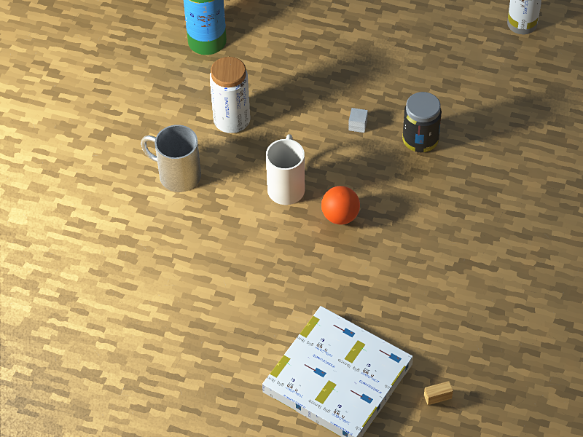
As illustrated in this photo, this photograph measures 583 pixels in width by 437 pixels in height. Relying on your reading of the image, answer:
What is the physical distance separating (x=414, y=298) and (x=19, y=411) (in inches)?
27.74

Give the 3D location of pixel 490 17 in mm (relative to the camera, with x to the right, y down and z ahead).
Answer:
(394, -398, 3188)

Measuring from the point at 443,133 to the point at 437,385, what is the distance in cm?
55.2

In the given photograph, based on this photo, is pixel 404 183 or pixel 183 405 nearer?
pixel 183 405

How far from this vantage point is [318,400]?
2.68 meters

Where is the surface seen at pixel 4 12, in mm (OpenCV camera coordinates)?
(-571, -411, 3216)

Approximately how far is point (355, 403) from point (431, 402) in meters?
0.13

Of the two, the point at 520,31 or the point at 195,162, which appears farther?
the point at 520,31

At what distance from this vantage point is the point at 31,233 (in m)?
2.91

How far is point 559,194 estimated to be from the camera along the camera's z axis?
2.94 m

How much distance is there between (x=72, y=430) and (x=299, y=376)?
1.272ft

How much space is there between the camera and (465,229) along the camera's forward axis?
2.90m

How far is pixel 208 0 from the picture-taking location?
301.8 cm

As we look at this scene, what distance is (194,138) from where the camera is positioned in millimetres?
2915

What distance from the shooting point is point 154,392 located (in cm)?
272.3

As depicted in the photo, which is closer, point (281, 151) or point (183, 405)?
point (183, 405)

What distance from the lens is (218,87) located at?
2928mm
